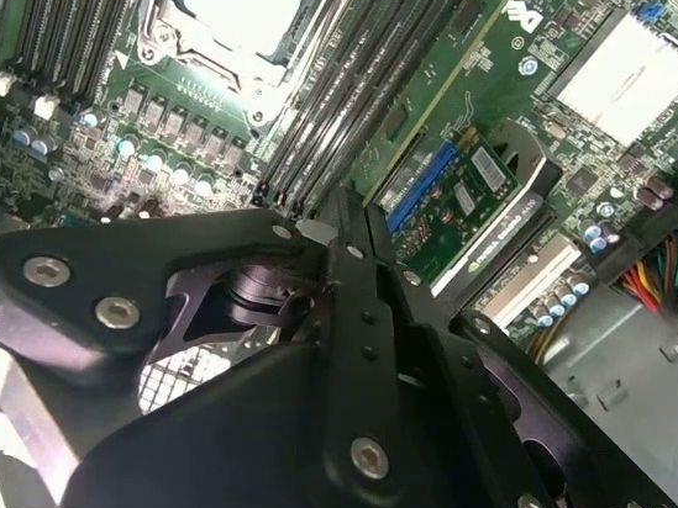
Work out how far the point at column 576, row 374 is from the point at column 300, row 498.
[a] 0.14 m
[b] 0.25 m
[b] 0.25 m
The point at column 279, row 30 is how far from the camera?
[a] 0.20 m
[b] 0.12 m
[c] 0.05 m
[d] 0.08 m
[a] 0.20 m
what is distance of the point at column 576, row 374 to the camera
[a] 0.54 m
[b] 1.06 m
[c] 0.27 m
[c] 0.27 m
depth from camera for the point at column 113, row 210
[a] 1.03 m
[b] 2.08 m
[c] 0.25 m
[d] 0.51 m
[c] 0.25 m
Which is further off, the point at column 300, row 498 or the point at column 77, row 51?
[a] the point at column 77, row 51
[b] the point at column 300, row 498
[a] the point at column 77, row 51
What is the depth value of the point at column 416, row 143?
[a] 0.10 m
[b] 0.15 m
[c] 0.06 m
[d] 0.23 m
[d] 0.23 m
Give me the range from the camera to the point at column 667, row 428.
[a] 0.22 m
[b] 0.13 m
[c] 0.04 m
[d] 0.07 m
[a] 0.22 m
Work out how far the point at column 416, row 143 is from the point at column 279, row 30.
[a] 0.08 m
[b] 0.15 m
[a] 0.08 m
